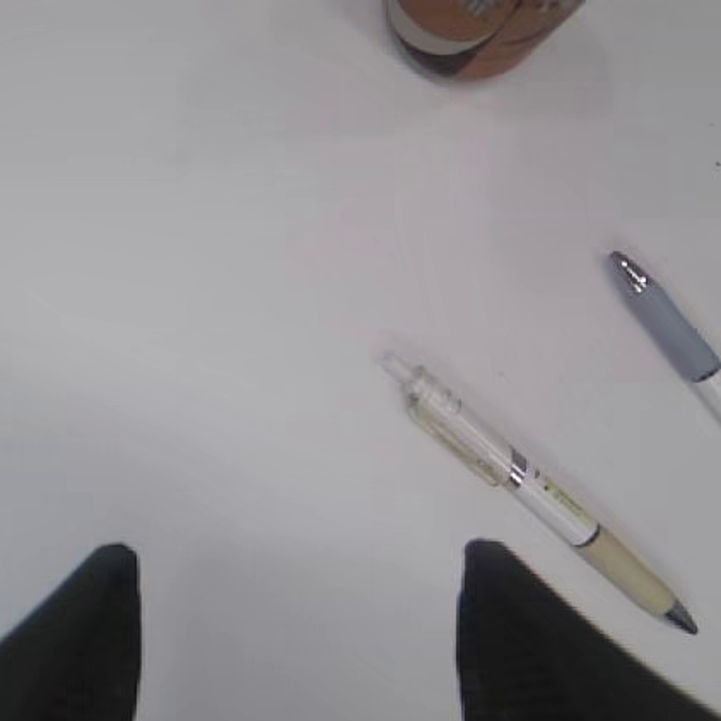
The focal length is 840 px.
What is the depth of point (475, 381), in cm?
30.1
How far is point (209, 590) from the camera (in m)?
0.282
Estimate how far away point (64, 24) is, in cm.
27.9
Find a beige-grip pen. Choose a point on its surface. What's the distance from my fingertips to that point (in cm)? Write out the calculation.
Where the fingertips would meet: at (302, 602), depth ~ 12.0 cm
Beige-grip pen: at (434, 405), depth ~ 28.8 cm
Forward = object depth - fingertip depth = 28.8 - 12.0 = 16.8 cm
Right of the fingertips ~ 4.9 cm
Down from the fingertips ~ -2.3 cm
Total distance = sqrt(forward**2 + right**2 + down**2) = sqrt(16.8**2 + 4.9**2 + (-2.3)**2) = 17.7 cm
